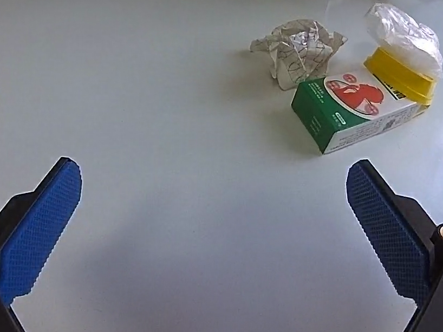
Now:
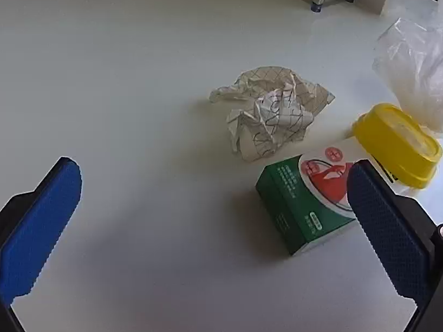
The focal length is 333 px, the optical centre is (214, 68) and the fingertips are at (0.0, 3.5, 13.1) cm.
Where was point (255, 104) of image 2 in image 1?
[289, 39]
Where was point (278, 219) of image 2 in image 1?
[310, 124]
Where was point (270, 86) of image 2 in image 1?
[298, 31]
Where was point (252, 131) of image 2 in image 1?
[287, 63]
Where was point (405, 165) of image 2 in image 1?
[409, 85]
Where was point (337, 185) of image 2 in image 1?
[354, 97]
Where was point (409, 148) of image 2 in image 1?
[409, 72]
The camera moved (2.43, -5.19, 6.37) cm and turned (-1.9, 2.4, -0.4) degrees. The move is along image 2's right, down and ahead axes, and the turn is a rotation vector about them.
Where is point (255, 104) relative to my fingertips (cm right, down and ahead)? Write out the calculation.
Same point in image 1: (289, 39)
Lens distortion: small
Corrected for the turn = (289, 39) rotated by (1.9, -2.4, 0.4) degrees = (275, 29)
Parallax in y = 29 - 104 = -75 px
Pixels from centre = 29 - 68 = -39 px
Depth = (focal length * move down - pixels from centre * move ahead) / parallax = (333 * (-5.19) - (-39) * 6.37) / (-75) = (-1728.27 - (-248.43)) / (-75) = -1479.84 / (-75) = 19.7 cm
Right of the camera = (x - centre x) * depth / focal length = (255 - 214) * 19.7 / 333 = 2.4 cm
Down from the camera = (y - centre y) * depth / focal length = (104 - 68) * 19.7 / 333 = 2.1 cm
Offset = (right, down, depth) - fingertips = (2.4, 2.1, 19.7) - (0.0, 3.5, 13.1) = (2.4, -1.4, 6.6) cm
If I closed now, would that point be between the fingertips? no
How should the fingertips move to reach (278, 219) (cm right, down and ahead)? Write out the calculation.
Same point in image 1: (310, 124)
Lens distortion: too large to triangulate
Depth by eye ≈ 17.1 cm
Right of the camera ≈ 3.6 cm
Down from the camera ≈ 8.5 cm
Offset = (right, down, depth) - fingertips = (3.6, 8.5, 17.1) - (0.0, 3.5, 13.1) = (3.6, 5.0, 4.0) cm
If I closed now, would that point be between the fingertips? no
